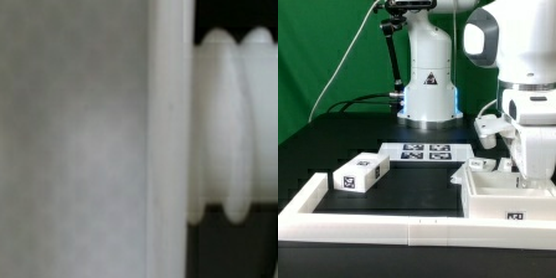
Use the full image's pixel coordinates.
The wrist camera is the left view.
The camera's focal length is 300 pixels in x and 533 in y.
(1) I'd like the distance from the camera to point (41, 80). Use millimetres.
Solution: 93 mm
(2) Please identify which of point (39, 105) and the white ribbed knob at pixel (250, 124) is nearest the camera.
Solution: The white ribbed knob at pixel (250, 124)
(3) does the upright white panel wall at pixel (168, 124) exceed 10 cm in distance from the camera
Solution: No
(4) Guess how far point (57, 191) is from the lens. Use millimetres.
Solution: 100 mm
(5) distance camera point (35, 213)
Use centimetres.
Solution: 10.0 cm
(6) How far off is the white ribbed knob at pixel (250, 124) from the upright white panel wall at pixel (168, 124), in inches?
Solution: 0.7 in
